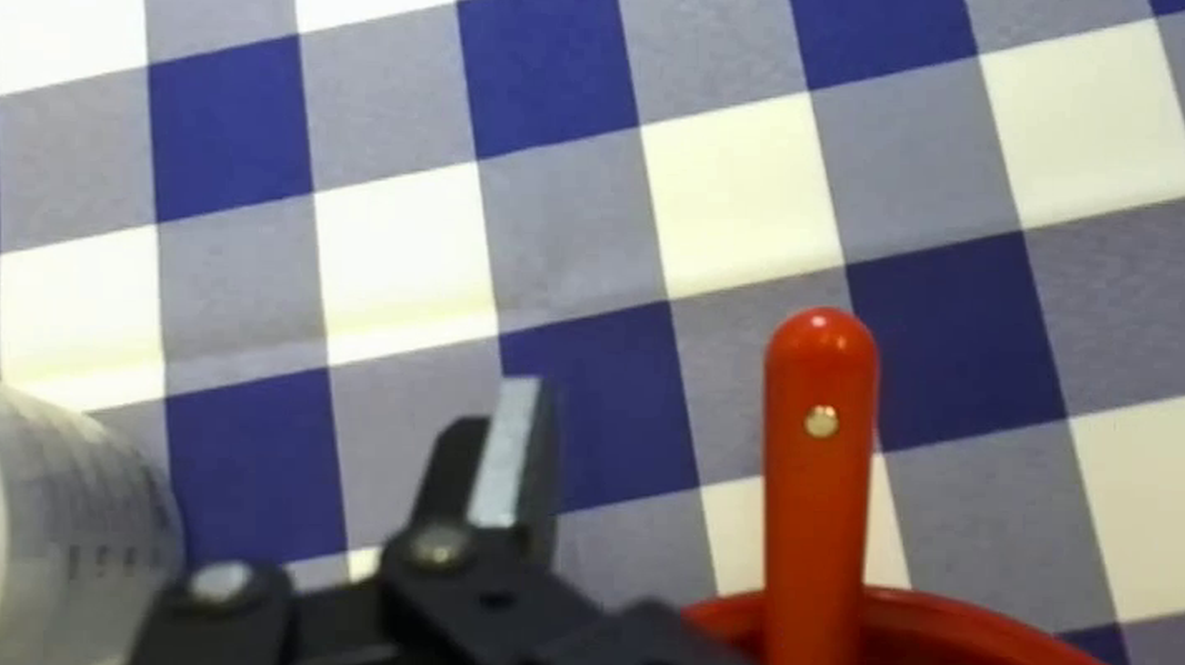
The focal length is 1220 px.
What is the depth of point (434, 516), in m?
0.125
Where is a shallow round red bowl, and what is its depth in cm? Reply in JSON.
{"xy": [945, 639], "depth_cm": 20.3}
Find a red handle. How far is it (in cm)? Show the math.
Pixel: (820, 354)
Opposite edges: (766, 508), (867, 510)
Size in the image = √((867 − 766)² + (510 − 508)²) = 101 px
Real size ≈ 1.6 cm
Distance from the camera = focal length × real size / size in the image = 1220 × 1.6 / 101 = 19.3 cm
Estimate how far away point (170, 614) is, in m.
0.102
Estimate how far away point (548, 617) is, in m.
0.104
